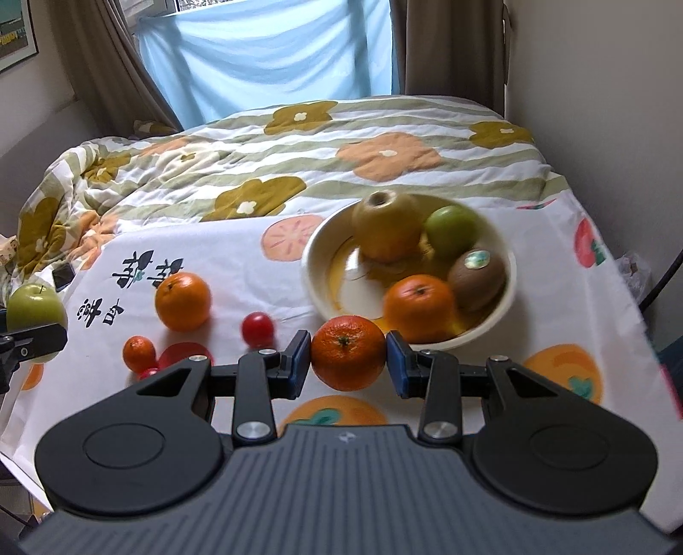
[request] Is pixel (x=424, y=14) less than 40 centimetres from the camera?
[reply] No
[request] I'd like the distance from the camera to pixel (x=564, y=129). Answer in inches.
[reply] Close to 32.5 inches.
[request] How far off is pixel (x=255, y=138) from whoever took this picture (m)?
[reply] Around 1.075 metres.
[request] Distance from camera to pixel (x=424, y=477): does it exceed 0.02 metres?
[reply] Yes
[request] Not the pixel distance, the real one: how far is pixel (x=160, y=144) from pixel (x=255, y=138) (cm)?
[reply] approx 49.6 centimetres
